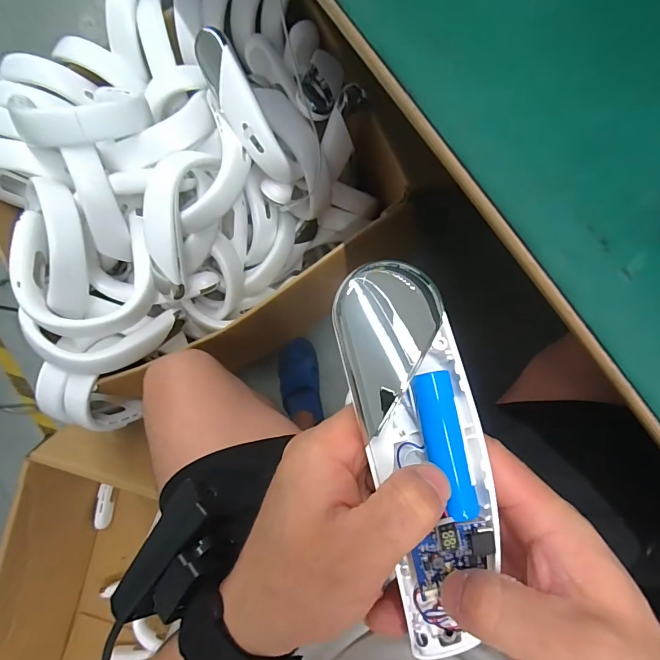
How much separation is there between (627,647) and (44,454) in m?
0.961

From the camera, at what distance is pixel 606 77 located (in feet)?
0.918

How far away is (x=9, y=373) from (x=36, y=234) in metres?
0.641

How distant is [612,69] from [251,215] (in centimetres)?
56.3

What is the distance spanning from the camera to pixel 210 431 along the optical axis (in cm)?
44.4

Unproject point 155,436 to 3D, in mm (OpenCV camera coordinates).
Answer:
(-203, 128, 475)

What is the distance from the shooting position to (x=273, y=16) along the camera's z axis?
70.9 centimetres

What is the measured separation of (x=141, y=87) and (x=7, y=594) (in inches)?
39.34

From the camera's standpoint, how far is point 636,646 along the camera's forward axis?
0.135 m

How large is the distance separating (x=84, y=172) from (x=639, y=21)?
0.629 metres

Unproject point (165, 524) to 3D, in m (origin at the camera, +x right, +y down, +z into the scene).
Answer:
(-0.087, 0.105, 0.211)

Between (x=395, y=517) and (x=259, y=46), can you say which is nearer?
(x=395, y=517)

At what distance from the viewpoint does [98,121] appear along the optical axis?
57.4 centimetres

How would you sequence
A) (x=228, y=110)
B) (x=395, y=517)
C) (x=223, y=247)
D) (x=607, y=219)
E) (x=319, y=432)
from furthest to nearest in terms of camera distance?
(x=223, y=247) > (x=228, y=110) > (x=607, y=219) > (x=319, y=432) > (x=395, y=517)

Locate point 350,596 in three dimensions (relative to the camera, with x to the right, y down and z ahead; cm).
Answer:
(0.8, 10.3, 14.8)

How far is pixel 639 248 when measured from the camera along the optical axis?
0.251m

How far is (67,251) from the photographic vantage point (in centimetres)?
59.1

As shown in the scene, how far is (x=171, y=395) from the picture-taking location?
48.2cm

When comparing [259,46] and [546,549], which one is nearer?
[546,549]

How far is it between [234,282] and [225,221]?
111 millimetres

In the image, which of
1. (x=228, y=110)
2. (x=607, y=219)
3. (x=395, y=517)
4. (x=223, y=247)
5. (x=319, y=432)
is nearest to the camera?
(x=395, y=517)

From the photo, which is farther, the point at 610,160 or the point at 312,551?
the point at 610,160

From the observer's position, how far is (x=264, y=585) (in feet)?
0.530
